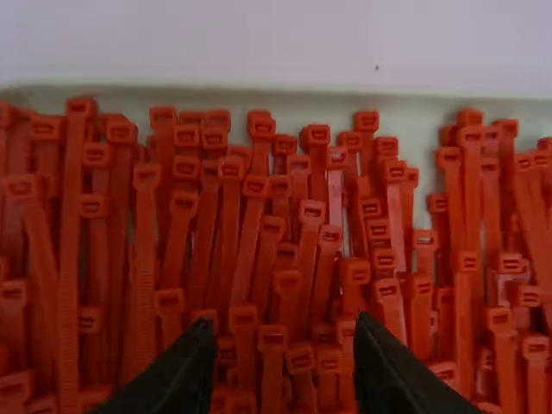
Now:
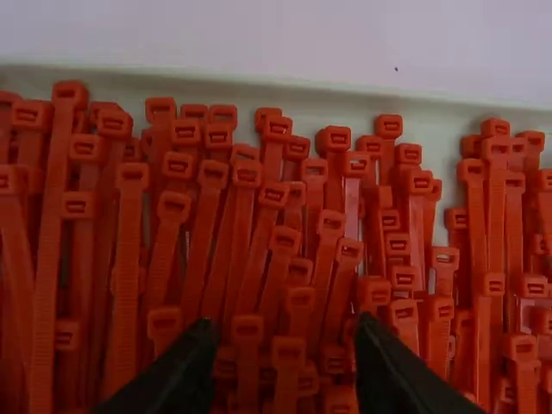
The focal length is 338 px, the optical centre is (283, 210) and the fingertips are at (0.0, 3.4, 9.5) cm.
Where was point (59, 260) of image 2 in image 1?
[79, 254]
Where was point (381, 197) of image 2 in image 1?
[359, 186]
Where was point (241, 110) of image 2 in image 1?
[234, 114]
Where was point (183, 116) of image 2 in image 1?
[181, 121]
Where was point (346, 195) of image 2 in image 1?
[329, 186]
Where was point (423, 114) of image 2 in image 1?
[400, 108]
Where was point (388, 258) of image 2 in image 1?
[370, 242]
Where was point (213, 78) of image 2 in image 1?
[208, 86]
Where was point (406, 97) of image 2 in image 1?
[382, 93]
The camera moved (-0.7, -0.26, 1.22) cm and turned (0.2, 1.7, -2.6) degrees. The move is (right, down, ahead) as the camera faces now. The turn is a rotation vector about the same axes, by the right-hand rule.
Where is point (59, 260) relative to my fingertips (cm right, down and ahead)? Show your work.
Same point in image 1: (79, 254)
Lens distortion: small
Corrected for the turn = (79, 254) rotated by (-0.2, -1.7, 2.6) degrees = (63, 246)
Parallax in y = 246 − 260 = -14 px
Pixels from centre = 246 − 210 = 36 px
Depth = (focal length × move down − pixels from centre × move ahead) / parallax = (338 × (-0.26) − 36 × 1.22) / (-14) = (-87.88 − 43.92) / (-14) = -131.8 / (-14) = 9.4 cm
Right of the camera = (x − centre x) × depth / focal length = (59 − 283) × 9.4 / 338 = -6.2 cm
Down from the camera = (y − centre y) × depth / focal length = (260 − 210) × 9.4 / 338 = 1.4 cm
Offset = (right, down, depth) − fingertips = (-6.2, 1.4, 9.4) − (0.0, 3.4, 9.5) = (-6.2, -2.0, -0.1) cm
Would closing now pinch that exact spot? no
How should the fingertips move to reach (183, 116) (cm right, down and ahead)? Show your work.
Same point in image 1: (181, 121)
Lens distortion: small
Corrected for the turn = (181, 121) rotated by (-0.2, -1.7, 2.6) degrees = (174, 117)
Parallax in x = 174 − 183 = -9 px, too small to triangulate
Depth by eye ≈ 10.9 cm
Right of the camera = (x − centre x) × depth / focal length = (183 − 283) × 10.9 / 338 = -3.2 cm
Down from the camera = (y − centre y) × depth / focal length = (116 − 210) × 10.9 / 338 = -3.0 cm
Offset = (right, down, depth) − fingertips = (-3.2, -3.0, 10.9) − (0.0, 3.4, 9.5) = (-3.2, -6.4, 1.4) cm
Would closing now pinch that exact spot? no
